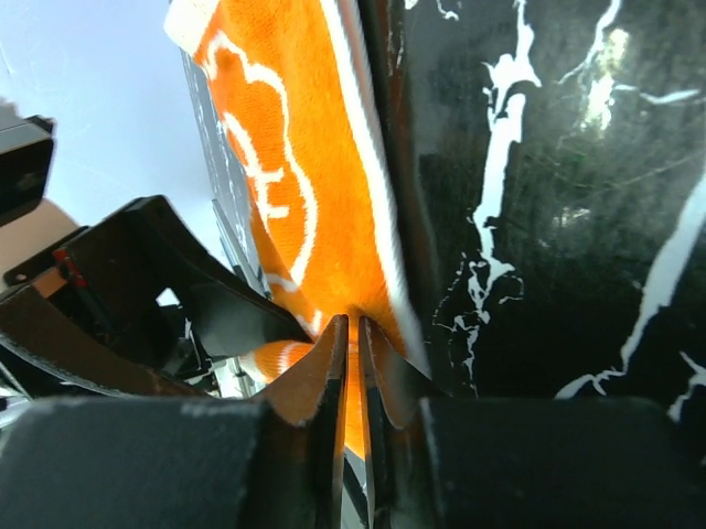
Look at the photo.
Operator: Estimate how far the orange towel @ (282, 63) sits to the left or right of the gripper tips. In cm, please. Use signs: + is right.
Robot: -2.1
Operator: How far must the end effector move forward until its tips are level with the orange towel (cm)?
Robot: 5.3
